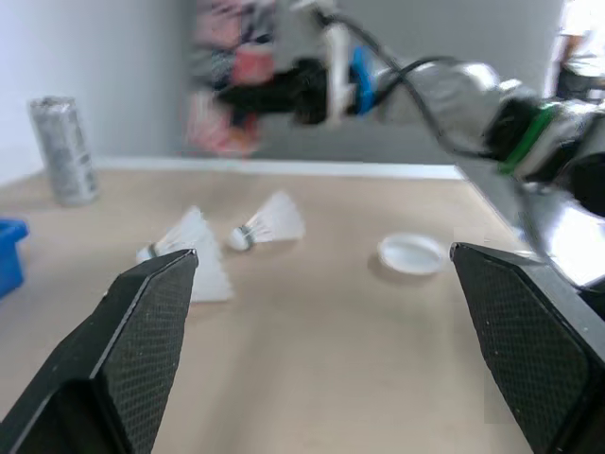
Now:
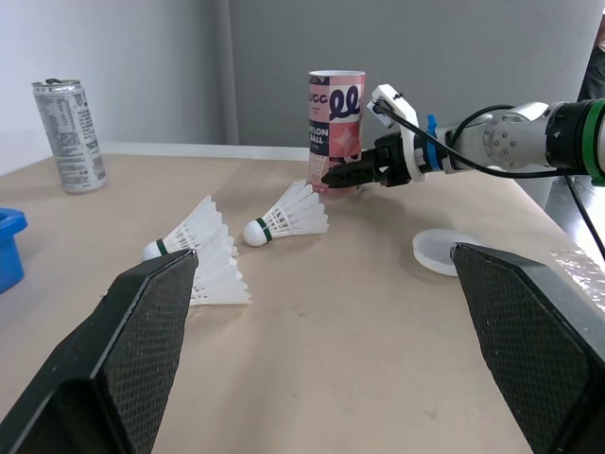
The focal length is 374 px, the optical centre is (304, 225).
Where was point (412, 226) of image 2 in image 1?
[379, 230]
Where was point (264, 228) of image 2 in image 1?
[246, 234]
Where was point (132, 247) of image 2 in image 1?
[121, 255]
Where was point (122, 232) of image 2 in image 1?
[115, 240]
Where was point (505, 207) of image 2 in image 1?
[466, 213]
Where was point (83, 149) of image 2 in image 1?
[76, 164]
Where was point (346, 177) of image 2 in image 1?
moved
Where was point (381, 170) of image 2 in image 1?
moved
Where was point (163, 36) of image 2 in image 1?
[149, 54]
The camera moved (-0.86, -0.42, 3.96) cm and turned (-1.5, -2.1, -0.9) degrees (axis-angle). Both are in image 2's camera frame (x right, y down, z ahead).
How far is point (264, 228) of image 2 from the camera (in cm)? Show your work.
In image 1: (246, 234)
Lens distortion: small
With the camera's turn undone = (246, 234) rotated by (1.5, 2.1, 0.9) degrees = (260, 223)
Shift in y = 223 - 228 = -5 px, too small to triangulate
Depth ~ 35.6 cm
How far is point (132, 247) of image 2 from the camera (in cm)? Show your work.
In image 1: (121, 255)
Lens distortion: small
With the camera's turn undone = (121, 255) rotated by (1.5, 2.1, 0.9) degrees = (138, 242)
Shift in x = 138 - 132 = 6 px, too small to triangulate
Depth ~ 36.5 cm
